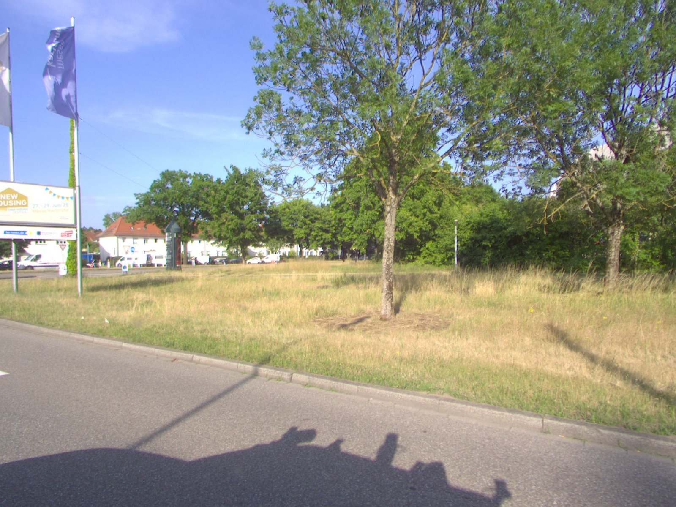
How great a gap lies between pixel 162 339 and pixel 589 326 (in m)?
8.51

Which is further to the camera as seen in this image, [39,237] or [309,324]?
[39,237]

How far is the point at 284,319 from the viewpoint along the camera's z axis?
1080 centimetres

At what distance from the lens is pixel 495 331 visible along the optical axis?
8.43 m

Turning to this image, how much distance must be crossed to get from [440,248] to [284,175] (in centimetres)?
2086

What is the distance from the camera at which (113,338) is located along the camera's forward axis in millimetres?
8001

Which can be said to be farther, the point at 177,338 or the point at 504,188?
the point at 504,188

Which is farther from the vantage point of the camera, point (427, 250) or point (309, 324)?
point (427, 250)

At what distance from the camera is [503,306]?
11604 millimetres

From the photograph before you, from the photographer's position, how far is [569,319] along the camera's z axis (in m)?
9.05

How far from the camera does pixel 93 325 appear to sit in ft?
30.6

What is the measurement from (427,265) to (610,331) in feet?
76.9

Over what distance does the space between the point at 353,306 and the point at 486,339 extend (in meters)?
5.75

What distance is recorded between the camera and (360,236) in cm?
3790

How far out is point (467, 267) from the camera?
29.3 m

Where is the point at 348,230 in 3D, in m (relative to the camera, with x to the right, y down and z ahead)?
(1.07, -2.32, 42.88)

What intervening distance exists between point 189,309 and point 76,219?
9026 millimetres

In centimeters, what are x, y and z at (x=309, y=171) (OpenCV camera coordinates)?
(-83, -231, 1215)

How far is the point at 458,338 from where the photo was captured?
8.23 m

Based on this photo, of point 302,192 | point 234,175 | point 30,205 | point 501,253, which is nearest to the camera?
point 302,192

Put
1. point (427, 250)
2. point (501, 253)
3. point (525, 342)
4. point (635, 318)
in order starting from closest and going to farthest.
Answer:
1. point (525, 342)
2. point (635, 318)
3. point (501, 253)
4. point (427, 250)

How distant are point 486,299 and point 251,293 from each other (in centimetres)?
1000

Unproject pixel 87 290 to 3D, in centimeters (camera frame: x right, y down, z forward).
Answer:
(-1194, 168, 1999)
